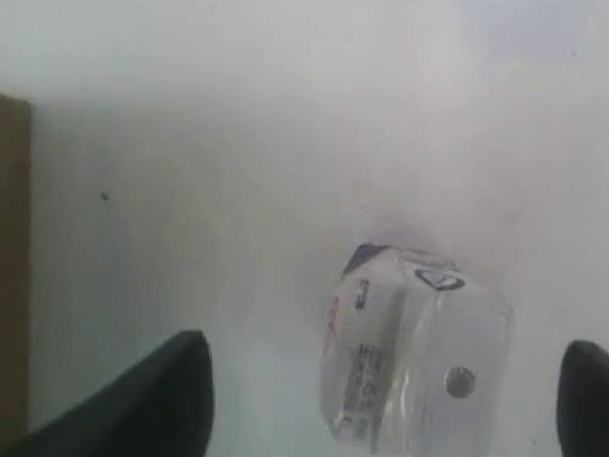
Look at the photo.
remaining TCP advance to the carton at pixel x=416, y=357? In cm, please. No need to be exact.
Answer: 3 cm
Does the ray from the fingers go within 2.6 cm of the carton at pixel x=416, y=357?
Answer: yes
